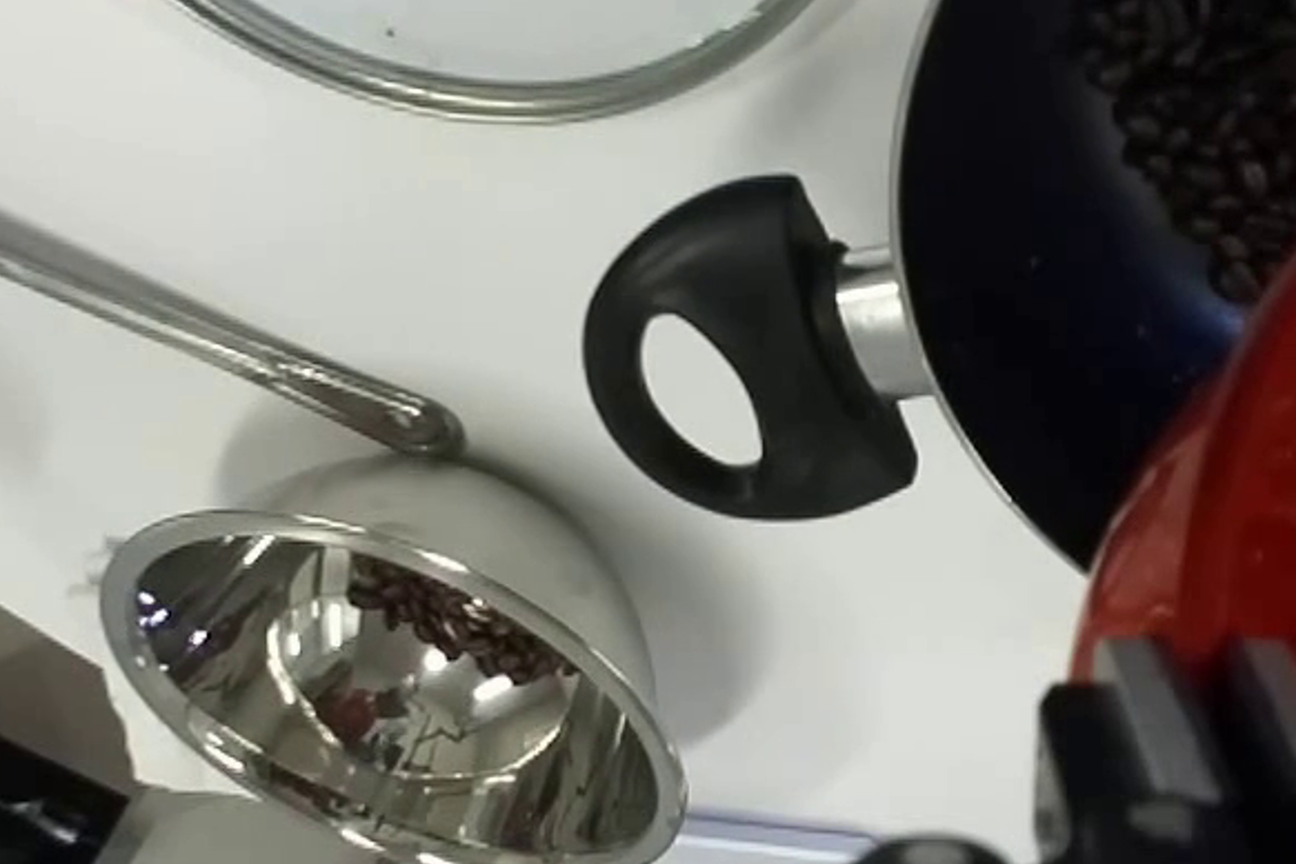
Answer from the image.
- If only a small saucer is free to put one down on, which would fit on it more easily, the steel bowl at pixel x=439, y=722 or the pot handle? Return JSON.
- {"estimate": "the pot handle"}
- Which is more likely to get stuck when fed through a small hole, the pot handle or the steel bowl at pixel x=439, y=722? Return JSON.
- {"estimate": "the steel bowl"}
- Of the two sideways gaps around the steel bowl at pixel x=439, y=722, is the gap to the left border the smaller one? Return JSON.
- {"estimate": "yes"}
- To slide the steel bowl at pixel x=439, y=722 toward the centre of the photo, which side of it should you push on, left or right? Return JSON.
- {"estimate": "left"}
